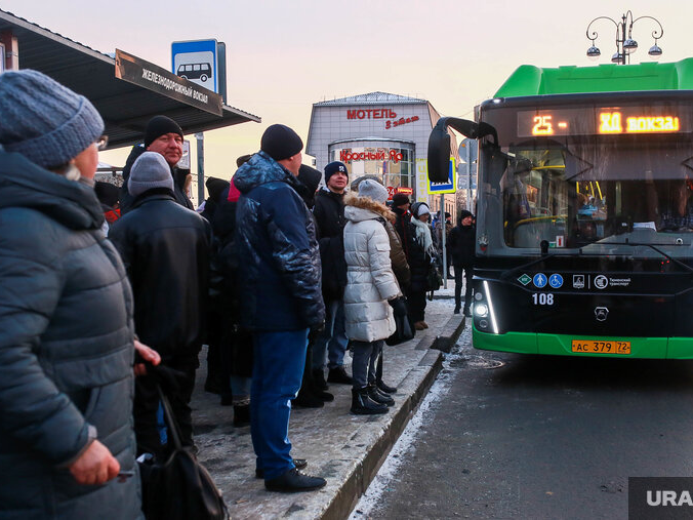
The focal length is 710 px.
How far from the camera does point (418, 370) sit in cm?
703

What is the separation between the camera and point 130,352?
202 centimetres

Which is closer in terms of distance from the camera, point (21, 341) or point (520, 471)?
point (21, 341)

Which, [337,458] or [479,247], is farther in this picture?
[479,247]

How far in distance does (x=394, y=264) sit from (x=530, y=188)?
6.26 feet

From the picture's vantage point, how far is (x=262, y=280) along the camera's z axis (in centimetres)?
366

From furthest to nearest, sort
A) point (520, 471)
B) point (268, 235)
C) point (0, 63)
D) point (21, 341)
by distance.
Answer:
point (0, 63) > point (520, 471) > point (268, 235) > point (21, 341)

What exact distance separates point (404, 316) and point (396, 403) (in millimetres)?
812

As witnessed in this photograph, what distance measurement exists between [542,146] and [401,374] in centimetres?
259

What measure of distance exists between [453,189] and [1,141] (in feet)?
44.9

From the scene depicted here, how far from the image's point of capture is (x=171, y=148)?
14.7 ft

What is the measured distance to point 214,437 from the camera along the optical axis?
190 inches

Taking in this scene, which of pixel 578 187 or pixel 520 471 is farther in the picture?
pixel 578 187

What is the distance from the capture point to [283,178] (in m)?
3.76

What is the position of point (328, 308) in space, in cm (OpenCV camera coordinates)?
(-16, 42, 620)

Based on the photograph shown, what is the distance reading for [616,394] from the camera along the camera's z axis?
22.0ft

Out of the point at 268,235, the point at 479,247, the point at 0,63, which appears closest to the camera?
the point at 268,235

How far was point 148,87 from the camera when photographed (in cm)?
753

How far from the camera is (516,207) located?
6.95 meters

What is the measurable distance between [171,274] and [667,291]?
4684mm

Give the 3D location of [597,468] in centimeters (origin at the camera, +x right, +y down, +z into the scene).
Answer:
(163, 135, 462)

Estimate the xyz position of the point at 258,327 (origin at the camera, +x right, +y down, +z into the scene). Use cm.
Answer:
(-45, 34, 364)

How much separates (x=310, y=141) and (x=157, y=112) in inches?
1760
